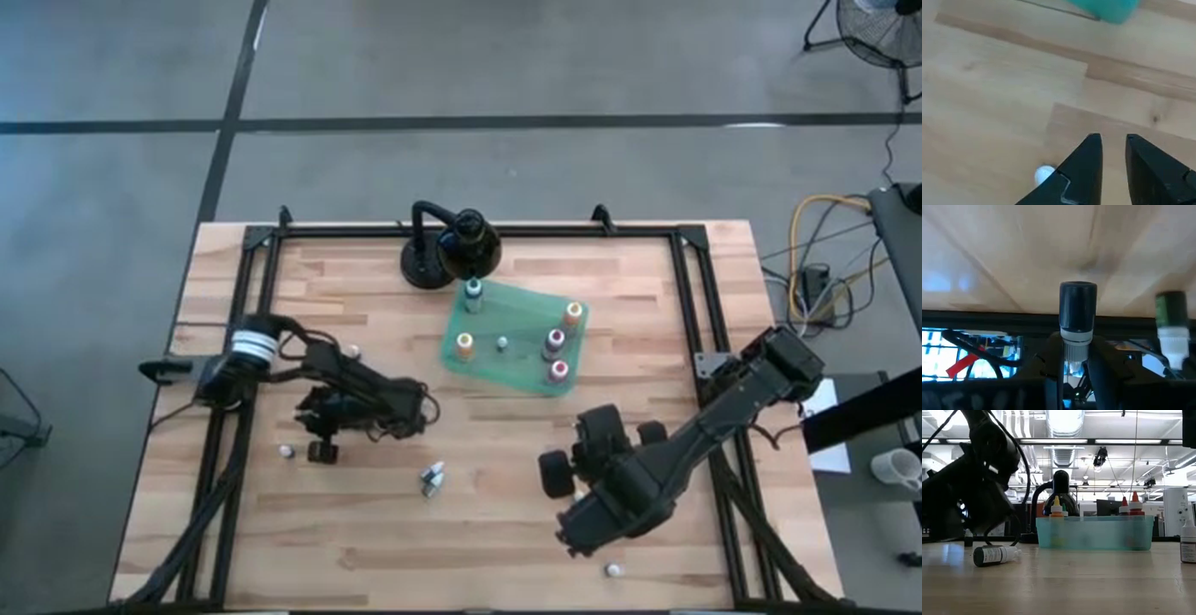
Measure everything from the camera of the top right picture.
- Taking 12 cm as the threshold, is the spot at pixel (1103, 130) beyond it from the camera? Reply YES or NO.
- YES
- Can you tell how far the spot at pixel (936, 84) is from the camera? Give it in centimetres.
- About 28.0 cm
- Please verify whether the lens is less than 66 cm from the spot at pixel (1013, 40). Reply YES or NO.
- YES
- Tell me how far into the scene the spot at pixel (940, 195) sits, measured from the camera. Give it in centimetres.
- About 26.3 cm
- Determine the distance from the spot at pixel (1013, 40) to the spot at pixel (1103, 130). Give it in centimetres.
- About 12.0 cm
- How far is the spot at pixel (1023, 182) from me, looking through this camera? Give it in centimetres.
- About 25.8 cm
